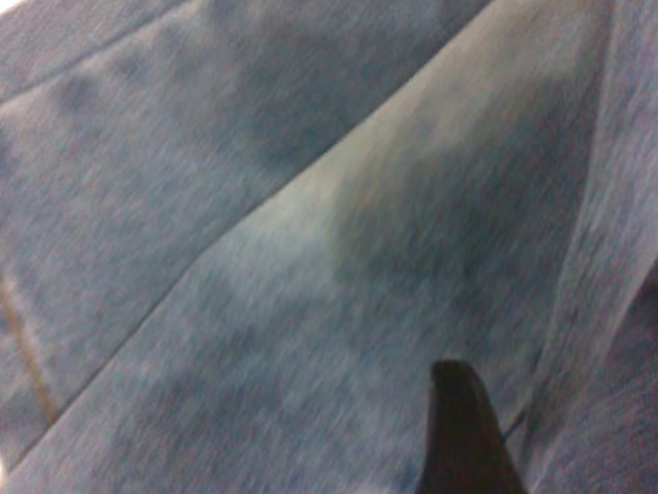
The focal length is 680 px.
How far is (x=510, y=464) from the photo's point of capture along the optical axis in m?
0.09

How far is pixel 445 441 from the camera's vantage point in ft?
0.32

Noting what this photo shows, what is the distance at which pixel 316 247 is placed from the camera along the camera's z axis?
157 mm

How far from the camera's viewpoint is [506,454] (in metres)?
0.09

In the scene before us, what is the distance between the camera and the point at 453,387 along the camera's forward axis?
0.11 metres

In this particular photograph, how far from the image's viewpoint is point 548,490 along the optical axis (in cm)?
13.2
